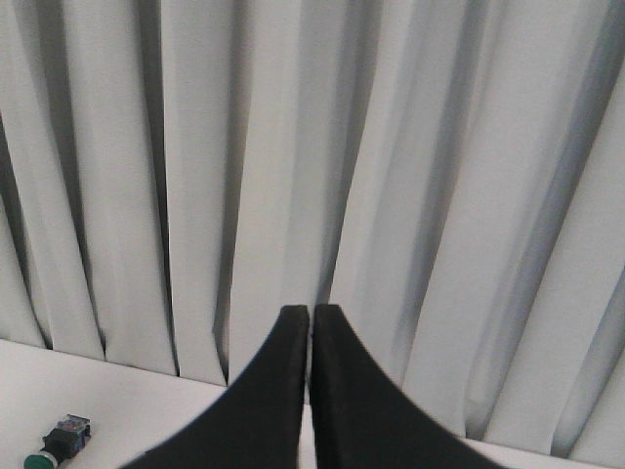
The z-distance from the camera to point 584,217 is 0.499 metres.
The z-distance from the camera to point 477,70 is 0.496 metres.
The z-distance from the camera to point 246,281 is 0.617 metres.
